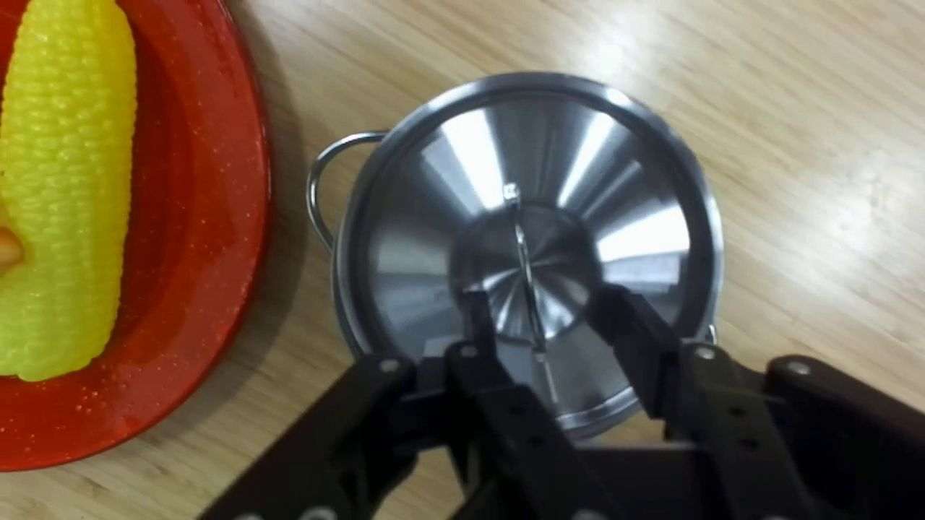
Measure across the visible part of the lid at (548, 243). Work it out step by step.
Real size ≈ 12.2 cm
Endpoints: (362, 171), (714, 308)
Apparent size = sqrt((714 - 362)^2 + (308 - 171)^2) = 378 px
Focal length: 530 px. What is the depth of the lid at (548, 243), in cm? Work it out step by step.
Depth = focal length * real size / apparent size = 530 * 12.2 / 378 = 17.1 cm
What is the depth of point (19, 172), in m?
0.185
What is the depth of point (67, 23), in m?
0.186
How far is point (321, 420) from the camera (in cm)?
9.9
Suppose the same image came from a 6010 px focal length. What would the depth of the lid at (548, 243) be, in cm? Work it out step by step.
Depth = focal length * real size / apparent size = 6010 * 12.2 / 378 = 194.0 cm
